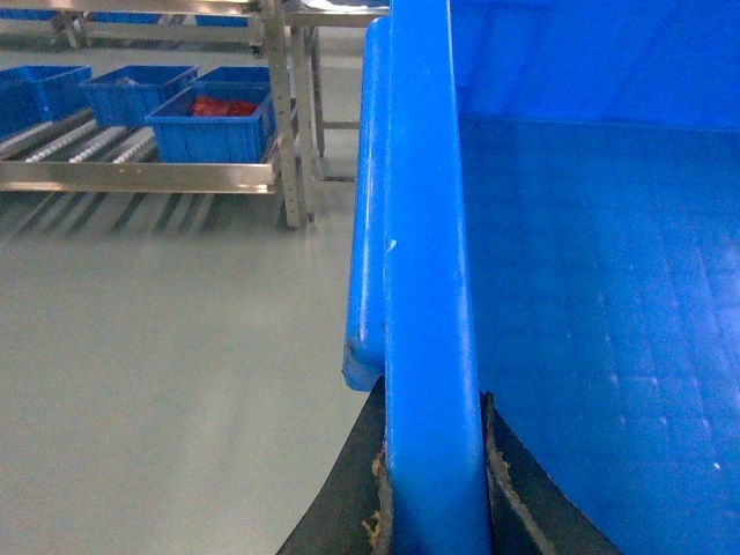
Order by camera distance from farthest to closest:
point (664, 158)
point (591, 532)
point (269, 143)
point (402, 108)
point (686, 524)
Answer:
point (269, 143) > point (664, 158) > point (686, 524) > point (402, 108) > point (591, 532)

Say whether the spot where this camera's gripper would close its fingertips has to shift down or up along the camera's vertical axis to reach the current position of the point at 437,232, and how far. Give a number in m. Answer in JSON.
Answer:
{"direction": "up", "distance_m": 0.033}

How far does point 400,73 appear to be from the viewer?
107 mm

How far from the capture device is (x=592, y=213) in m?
0.285

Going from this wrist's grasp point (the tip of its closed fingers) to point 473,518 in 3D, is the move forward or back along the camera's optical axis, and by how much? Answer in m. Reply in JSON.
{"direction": "back", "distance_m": 0.031}

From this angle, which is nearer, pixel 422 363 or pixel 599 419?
pixel 422 363

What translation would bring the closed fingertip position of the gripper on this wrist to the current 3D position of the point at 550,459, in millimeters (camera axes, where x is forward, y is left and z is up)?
(117, -71, -58)

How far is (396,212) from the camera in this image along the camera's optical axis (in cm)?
9.1

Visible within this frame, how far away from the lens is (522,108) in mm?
305

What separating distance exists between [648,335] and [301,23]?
1421 mm

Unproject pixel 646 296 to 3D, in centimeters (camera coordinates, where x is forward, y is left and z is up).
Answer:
(26.5, -15.1, -0.5)

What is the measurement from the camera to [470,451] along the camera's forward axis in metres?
0.074

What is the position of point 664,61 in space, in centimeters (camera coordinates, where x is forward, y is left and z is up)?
(27.2, -16.6, 13.3)

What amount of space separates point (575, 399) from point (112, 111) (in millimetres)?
2009

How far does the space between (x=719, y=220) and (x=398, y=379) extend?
0.298 meters

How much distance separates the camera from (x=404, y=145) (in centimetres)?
9.8

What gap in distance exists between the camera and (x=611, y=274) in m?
0.269

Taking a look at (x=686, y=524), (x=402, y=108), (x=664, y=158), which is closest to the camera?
(x=402, y=108)

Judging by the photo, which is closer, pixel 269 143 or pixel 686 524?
pixel 686 524

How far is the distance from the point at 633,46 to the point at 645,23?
1.5cm

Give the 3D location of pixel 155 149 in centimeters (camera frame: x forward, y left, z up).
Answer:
(157.8, 76.2, 46.9)

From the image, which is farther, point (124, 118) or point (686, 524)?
point (124, 118)

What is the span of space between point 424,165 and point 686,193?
0.273 metres

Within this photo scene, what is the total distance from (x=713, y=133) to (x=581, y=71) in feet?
0.372

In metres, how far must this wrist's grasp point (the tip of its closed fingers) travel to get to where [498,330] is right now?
0.161

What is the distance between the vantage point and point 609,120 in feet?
1.031

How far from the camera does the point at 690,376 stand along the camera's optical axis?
246 millimetres
